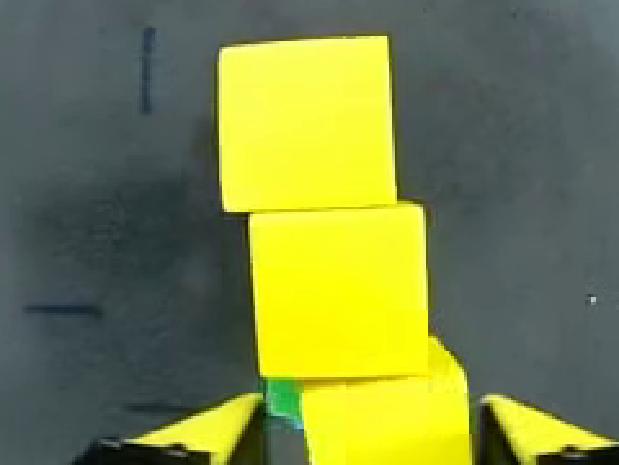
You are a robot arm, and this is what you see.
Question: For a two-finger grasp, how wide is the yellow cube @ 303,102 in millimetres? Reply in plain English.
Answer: Around 30 mm across.

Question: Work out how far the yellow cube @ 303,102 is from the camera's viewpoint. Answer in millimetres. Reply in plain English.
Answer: Somewhere near 93 mm.

